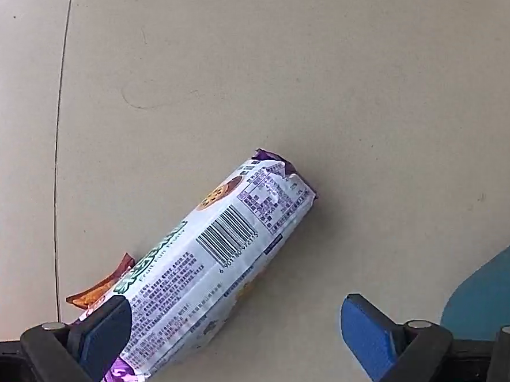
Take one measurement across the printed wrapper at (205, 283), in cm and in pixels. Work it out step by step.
Actual size ≈ 6.0 cm
Endpoints: (164, 238), (230, 309)
Size in the image = √((230 − 164)² + (309 − 238)²) = 97 px
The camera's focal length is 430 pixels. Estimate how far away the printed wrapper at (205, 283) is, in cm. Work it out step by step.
Depth = focal length × actual size / size in the image = 430 × 6.0 / 97 = 26.6 cm
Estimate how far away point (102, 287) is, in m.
0.286
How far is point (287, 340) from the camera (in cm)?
29.4
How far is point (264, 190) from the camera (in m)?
0.264
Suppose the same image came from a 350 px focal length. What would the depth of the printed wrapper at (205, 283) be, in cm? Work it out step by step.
Depth = focal length × actual size / size in the image = 350 × 6.0 / 97 = 21.6 cm
